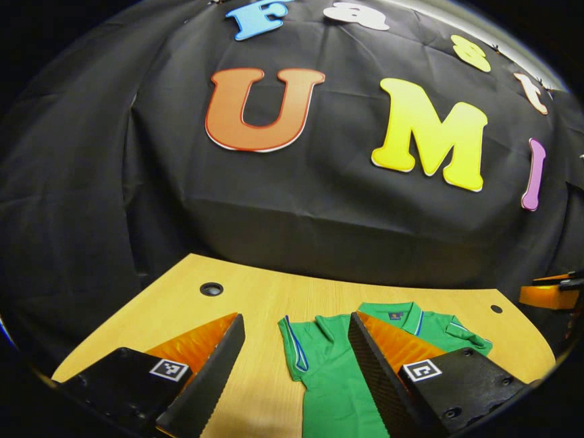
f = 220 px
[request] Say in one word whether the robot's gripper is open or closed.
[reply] Open
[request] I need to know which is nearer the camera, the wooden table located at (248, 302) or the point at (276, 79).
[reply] The wooden table located at (248, 302)
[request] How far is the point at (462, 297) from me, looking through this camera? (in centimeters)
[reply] 43.1 cm
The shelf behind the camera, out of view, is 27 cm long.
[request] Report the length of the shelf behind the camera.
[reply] The shelf behind the camera is 27 cm long.
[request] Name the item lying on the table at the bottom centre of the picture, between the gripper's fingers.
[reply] A green polo shirt
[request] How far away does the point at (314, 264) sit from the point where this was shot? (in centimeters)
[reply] 52.9 cm
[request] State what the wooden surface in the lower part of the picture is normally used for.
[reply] Putting things on
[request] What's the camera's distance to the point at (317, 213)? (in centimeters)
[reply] 49.8 cm
